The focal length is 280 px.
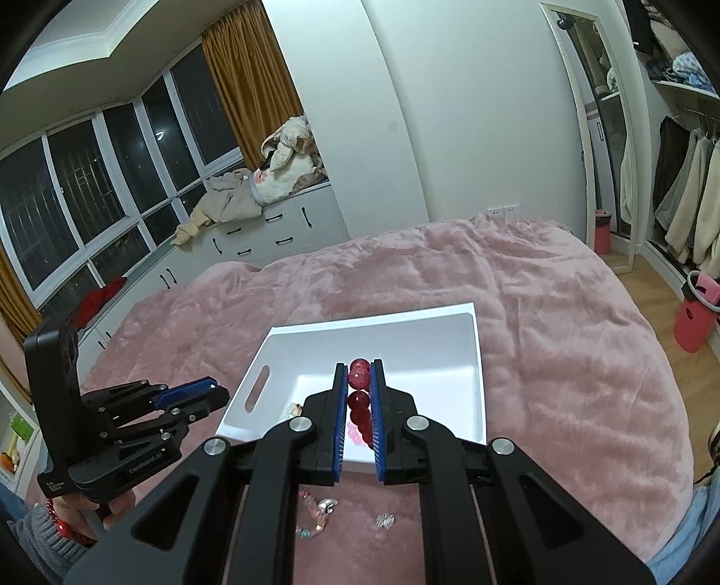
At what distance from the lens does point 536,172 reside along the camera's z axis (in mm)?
971

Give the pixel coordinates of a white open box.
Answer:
(477, 360)

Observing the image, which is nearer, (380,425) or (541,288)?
(380,425)

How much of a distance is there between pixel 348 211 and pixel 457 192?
49.8 cm

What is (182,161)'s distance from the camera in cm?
210.4

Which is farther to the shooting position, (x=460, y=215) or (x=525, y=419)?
(x=460, y=215)

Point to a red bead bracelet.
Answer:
(358,383)

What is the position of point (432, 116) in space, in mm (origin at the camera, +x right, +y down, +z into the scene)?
(299, -746, 925)

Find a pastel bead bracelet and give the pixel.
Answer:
(314, 513)

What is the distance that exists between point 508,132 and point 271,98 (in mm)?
1621

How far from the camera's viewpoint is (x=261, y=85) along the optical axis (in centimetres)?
146.4

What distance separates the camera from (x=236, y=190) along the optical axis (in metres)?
1.610

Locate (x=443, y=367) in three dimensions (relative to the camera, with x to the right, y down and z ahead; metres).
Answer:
(0.113, 0.092, 0.353)

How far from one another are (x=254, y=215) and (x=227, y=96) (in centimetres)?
112.7

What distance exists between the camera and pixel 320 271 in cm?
66.4

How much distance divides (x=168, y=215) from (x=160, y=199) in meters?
0.217

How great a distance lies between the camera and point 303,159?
1379 mm

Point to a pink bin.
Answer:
(695, 315)

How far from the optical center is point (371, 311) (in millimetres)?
470

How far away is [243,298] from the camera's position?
0.659 meters

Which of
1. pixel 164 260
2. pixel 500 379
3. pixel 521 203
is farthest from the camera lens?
pixel 164 260

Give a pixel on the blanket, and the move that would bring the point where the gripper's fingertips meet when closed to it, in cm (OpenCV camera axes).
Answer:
[562, 338], offset (27.1, 1.6, 16.6)
